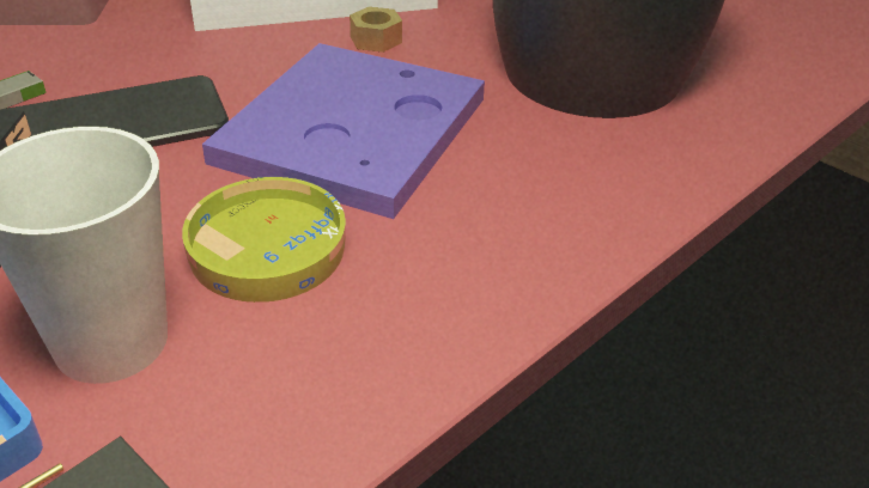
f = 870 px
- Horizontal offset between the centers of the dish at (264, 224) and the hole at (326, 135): 0.100 m
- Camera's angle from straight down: 50 deg
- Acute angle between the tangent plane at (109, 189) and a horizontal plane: 83 deg
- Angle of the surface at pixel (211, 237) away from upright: 90 deg
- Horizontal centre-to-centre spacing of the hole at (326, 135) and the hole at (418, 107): 0.071 m
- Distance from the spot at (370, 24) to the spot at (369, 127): 0.147 m
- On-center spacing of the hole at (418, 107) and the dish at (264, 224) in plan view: 0.160 m
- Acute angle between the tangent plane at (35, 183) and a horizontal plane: 83 deg
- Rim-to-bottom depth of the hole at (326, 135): 0.004 m
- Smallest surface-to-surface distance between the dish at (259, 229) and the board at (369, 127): 0.010 m
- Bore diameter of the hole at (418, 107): 0.033 m
